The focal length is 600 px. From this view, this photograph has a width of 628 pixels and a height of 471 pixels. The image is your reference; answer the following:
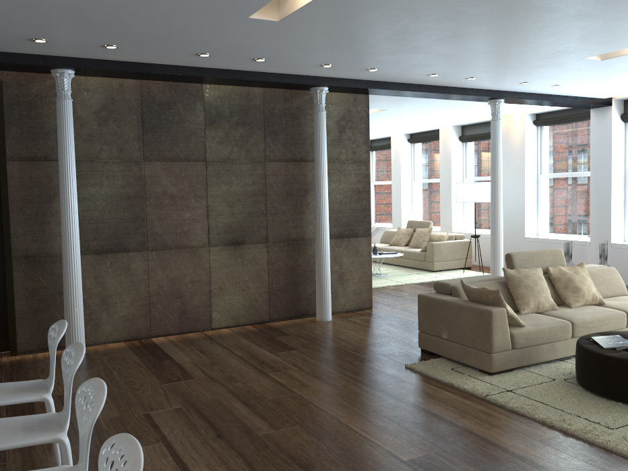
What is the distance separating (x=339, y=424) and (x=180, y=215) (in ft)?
11.6

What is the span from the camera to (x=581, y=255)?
10.3 m

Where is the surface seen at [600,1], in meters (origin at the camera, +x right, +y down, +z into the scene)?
(2.16, -1.76, 4.51)

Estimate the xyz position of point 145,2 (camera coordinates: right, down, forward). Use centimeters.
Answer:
(-120, -167, 423)

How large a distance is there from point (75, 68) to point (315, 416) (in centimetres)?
410

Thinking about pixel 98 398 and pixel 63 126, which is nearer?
pixel 98 398

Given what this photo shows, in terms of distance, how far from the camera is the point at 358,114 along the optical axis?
312 inches

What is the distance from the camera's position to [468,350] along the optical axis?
17.5 ft

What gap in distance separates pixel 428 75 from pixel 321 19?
111 inches

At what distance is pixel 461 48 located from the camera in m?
5.91

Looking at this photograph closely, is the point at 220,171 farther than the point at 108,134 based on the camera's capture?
Yes

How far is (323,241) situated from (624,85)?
189 inches

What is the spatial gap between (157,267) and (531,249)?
7397 mm

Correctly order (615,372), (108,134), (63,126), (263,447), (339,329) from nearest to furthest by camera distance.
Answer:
(263,447), (615,372), (63,126), (108,134), (339,329)

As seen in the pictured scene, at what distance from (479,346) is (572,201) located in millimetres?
6670

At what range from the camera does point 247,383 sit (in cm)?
511

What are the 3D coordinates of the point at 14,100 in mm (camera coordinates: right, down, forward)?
(-3031, -1371, 5990)

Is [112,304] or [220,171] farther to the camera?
[220,171]

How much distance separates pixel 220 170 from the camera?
7.06m

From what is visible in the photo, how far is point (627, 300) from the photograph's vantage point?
6368mm

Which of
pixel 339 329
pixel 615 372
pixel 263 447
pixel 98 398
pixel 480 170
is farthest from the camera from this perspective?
pixel 480 170

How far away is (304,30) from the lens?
509 cm

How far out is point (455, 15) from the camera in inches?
187
